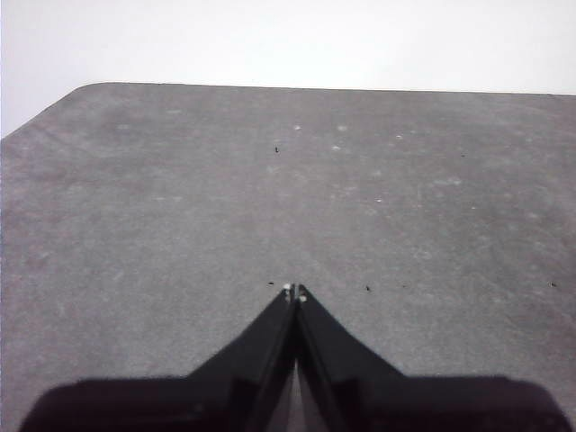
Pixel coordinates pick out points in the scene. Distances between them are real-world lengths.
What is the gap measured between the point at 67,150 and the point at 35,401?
349 mm

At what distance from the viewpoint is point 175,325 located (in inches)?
10.80

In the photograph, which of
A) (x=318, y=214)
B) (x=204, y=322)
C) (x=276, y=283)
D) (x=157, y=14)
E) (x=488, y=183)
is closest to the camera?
(x=204, y=322)

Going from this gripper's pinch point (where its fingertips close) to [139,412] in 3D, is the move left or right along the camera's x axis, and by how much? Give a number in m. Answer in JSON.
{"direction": "left", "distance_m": 0.020}

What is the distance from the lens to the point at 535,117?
0.659m

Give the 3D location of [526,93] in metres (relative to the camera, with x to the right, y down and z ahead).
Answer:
(0.431, -0.230, 0.766)

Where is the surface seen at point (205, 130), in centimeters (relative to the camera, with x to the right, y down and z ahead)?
(-12.3, -12.0, 56.6)

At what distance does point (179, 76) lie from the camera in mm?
717

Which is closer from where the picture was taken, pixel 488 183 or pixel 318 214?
pixel 318 214

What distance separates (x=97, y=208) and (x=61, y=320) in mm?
143

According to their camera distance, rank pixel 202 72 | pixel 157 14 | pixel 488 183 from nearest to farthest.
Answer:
pixel 488 183, pixel 157 14, pixel 202 72

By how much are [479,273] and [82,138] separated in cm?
48.6

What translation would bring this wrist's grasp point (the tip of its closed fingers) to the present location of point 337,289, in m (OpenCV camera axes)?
(0.033, 0.028, 0.177)

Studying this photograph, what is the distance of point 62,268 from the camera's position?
12.49 inches

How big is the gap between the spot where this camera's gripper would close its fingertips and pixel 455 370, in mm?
170

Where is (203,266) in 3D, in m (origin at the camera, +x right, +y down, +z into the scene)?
(-0.072, 0.040, 0.324)

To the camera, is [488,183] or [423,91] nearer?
[488,183]

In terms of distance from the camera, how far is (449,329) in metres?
0.280

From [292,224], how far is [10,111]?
2.103ft

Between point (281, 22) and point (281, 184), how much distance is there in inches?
14.52

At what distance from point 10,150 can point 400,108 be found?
55.5 centimetres

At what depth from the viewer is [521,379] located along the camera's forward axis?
0.249m

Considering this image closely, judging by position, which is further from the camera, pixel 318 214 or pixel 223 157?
pixel 223 157

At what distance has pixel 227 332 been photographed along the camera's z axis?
0.270 meters

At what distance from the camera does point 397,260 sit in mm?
341

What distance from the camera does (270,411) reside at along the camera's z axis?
0.087 meters

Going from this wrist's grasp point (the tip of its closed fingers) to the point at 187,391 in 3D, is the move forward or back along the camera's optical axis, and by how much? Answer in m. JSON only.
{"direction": "back", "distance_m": 0.078}
